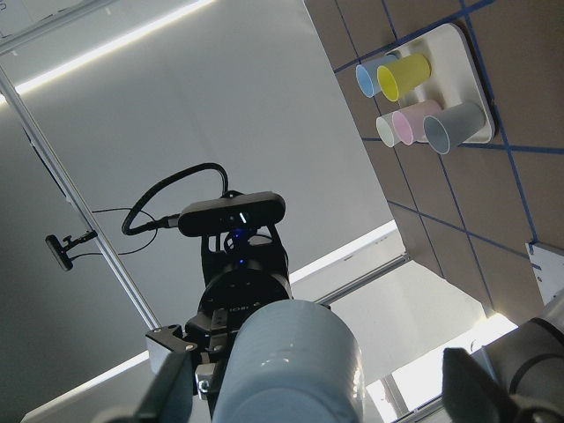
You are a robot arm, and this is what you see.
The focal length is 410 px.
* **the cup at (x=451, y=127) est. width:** 64 millimetres
